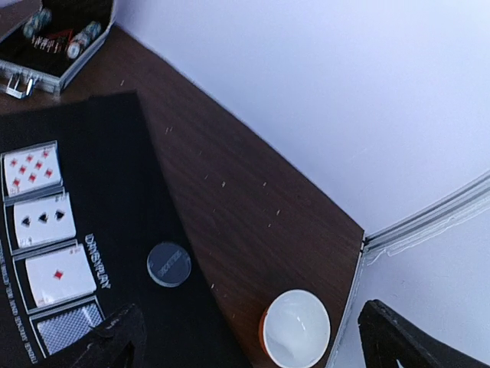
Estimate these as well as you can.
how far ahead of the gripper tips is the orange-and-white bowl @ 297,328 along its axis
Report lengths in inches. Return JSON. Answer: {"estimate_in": 6.7}
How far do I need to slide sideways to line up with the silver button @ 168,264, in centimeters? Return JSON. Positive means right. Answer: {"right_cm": -10.7}
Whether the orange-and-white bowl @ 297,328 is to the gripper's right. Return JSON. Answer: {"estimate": true}
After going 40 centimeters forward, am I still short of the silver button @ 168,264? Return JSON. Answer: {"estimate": false}
